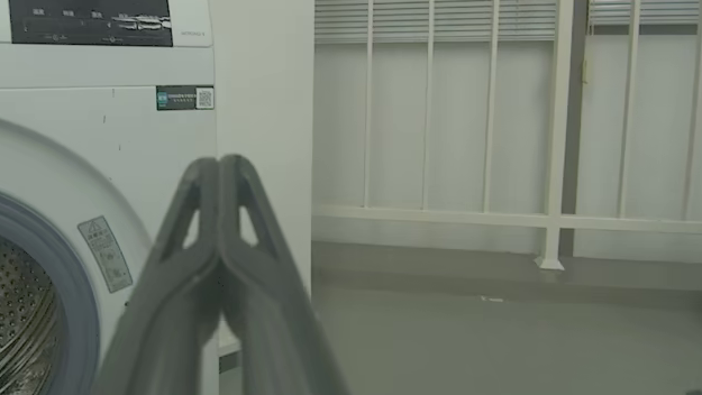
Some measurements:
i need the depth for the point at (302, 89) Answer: 1401 millimeters from the camera.
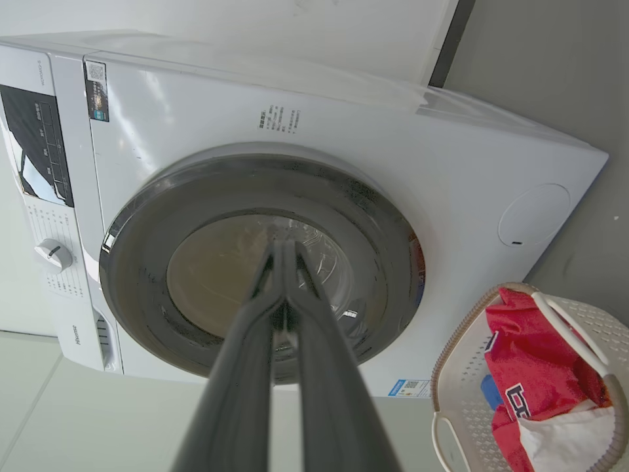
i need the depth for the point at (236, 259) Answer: 534 millimeters from the camera.
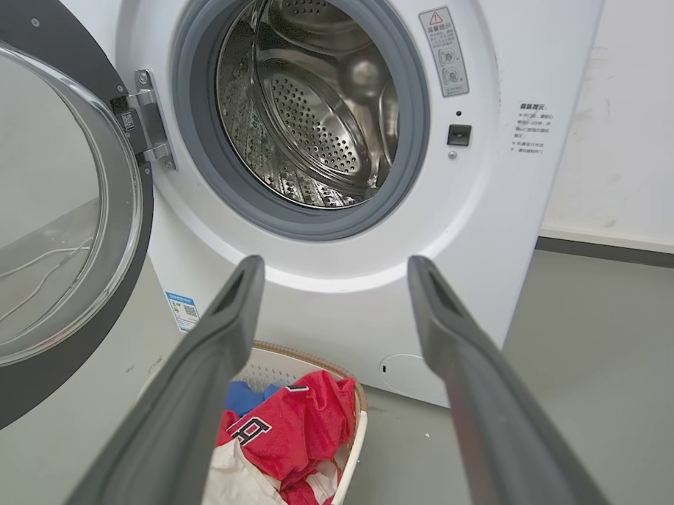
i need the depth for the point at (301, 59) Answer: 756 millimeters from the camera.
